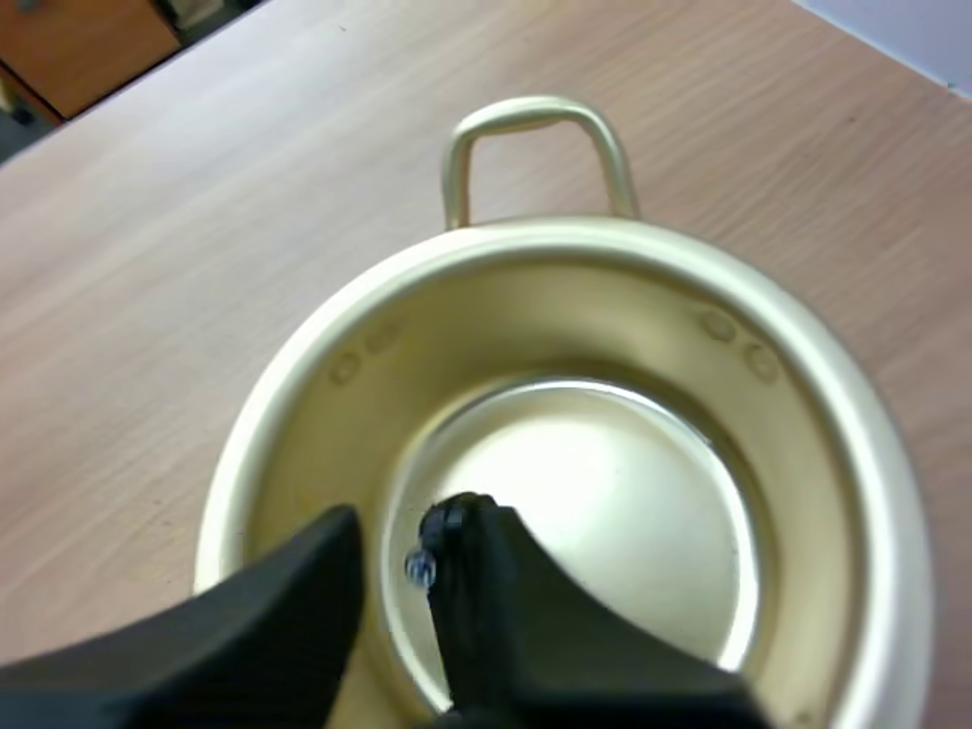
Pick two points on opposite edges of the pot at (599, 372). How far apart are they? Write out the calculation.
Actual size ≈ 15.7 cm
Opposite edges: (242, 411), (888, 413)
Apparent size = sqrt((888 - 242)^2 + (413 - 411)^2) = 646 px
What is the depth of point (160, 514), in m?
0.243
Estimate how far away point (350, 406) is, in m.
0.181
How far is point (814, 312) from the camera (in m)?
0.207
